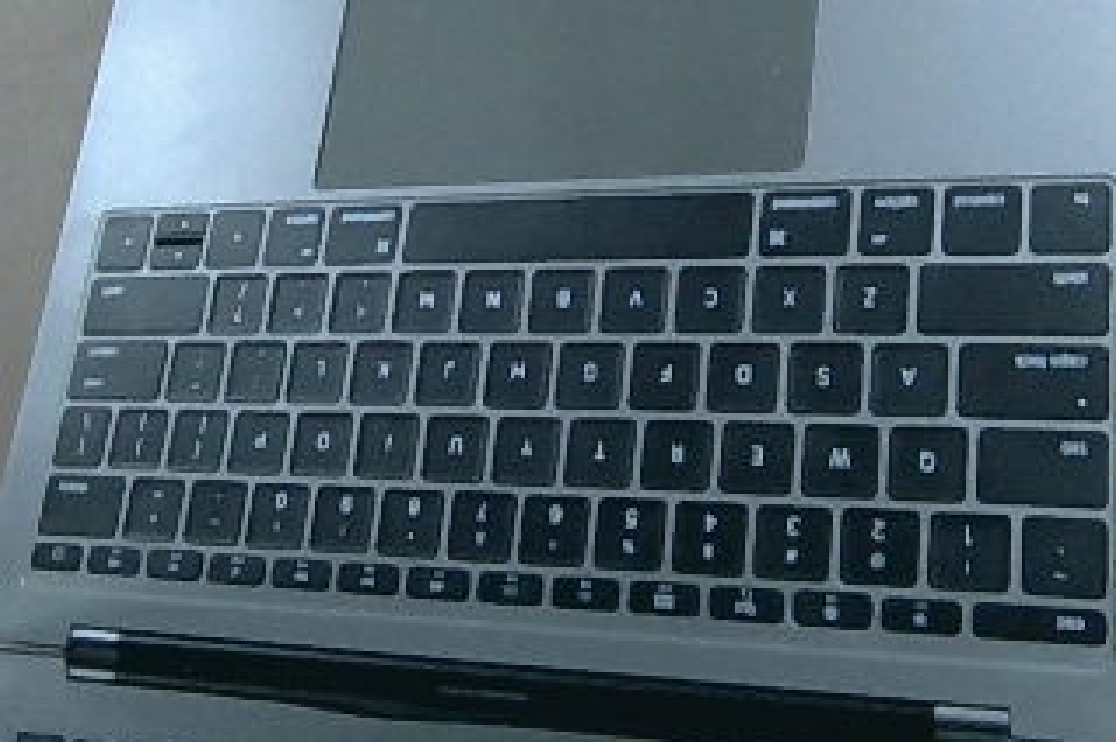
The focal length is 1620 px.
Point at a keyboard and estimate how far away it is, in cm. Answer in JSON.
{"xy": [711, 407], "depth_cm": 37.3}
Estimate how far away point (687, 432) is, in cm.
37.3
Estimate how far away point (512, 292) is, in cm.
40.3
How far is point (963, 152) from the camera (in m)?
0.371
